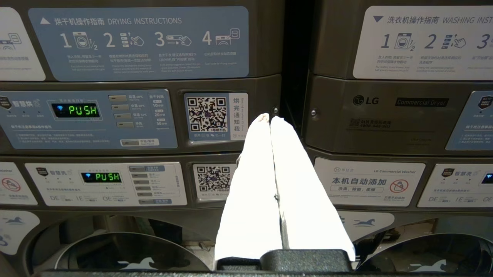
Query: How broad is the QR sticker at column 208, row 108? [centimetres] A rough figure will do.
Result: 6 centimetres
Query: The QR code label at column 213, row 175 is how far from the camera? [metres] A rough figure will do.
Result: 0.48 metres
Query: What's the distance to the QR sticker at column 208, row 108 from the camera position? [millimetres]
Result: 408 millimetres
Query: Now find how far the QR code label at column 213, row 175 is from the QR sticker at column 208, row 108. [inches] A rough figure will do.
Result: 5 inches
